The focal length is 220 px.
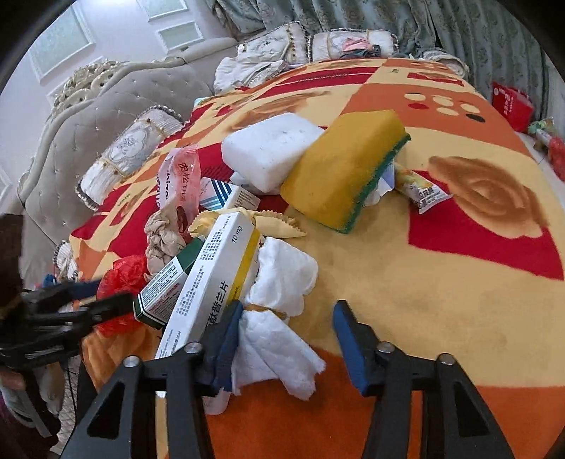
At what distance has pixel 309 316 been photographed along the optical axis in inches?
5.05

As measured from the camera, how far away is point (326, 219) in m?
0.132

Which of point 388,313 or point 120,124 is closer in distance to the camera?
point 388,313

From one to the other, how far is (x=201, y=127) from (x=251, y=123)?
40.9 centimetres

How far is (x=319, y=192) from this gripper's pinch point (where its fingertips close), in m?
0.076

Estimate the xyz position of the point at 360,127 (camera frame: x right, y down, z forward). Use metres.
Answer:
(0.054, -0.086, 0.129)

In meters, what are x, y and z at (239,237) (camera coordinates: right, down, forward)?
(-0.027, -0.008, 0.129)

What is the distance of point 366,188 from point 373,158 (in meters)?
0.021

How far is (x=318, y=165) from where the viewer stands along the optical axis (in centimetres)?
14.0

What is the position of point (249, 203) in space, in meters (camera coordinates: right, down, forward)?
(-0.030, -0.040, 0.180)

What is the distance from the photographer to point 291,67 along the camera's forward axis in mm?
1221

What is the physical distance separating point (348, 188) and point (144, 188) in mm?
571

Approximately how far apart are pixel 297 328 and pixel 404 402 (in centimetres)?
8.5

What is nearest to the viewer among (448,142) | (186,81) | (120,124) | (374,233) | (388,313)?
(388,313)

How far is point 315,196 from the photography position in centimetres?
13.4

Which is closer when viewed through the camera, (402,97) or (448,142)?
(448,142)

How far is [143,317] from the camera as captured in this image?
4.93 inches

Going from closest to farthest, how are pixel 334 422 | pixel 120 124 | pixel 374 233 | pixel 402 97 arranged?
pixel 334 422 < pixel 374 233 < pixel 402 97 < pixel 120 124

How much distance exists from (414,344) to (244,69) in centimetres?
187.1

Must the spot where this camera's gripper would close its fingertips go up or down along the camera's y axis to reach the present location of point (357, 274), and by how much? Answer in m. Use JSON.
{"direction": "up", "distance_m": 0.022}

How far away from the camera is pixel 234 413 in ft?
0.339

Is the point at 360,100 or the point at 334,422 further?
the point at 360,100

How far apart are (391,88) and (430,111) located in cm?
14.7

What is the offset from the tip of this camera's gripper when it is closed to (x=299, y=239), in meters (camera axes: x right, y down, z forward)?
(0.010, -0.045, 0.034)

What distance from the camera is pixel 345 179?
123 millimetres

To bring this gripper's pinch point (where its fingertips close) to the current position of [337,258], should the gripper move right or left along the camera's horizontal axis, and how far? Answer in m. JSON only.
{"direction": "right", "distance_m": 0.035}

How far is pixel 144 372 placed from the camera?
6.0 centimetres
